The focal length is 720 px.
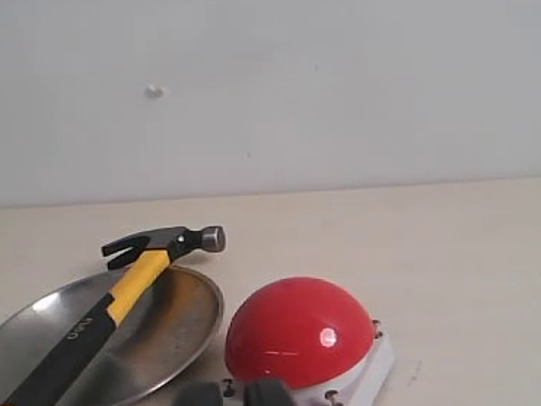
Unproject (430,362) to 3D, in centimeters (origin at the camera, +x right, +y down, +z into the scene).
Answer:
(10.2, 10.2, 46.3)

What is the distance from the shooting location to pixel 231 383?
0.442 m

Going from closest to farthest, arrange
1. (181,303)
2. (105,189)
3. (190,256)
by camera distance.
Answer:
(181,303), (190,256), (105,189)

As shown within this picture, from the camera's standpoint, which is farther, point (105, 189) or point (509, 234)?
point (105, 189)

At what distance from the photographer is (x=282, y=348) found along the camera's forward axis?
414 millimetres

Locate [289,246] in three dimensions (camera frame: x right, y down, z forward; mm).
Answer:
(17, 39, 658)

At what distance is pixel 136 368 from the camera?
524mm

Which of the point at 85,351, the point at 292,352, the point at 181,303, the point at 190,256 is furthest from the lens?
the point at 190,256

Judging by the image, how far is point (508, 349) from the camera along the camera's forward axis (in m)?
0.460

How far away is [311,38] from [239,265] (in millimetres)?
224

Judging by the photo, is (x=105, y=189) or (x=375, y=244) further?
(x=105, y=189)

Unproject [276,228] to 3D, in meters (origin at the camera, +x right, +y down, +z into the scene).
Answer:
(0.006, 0.025, 0.700)

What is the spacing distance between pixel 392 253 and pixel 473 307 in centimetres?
10.8

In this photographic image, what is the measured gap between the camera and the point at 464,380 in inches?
17.36

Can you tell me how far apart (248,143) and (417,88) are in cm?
18.6

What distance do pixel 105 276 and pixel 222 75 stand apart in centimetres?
24.3

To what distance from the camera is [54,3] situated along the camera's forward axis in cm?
76.0

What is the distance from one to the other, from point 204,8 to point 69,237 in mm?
292

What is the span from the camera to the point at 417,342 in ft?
1.593

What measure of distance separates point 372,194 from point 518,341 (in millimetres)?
278

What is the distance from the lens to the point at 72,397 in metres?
0.504

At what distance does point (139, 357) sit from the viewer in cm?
53.8

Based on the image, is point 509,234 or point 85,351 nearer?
point 85,351
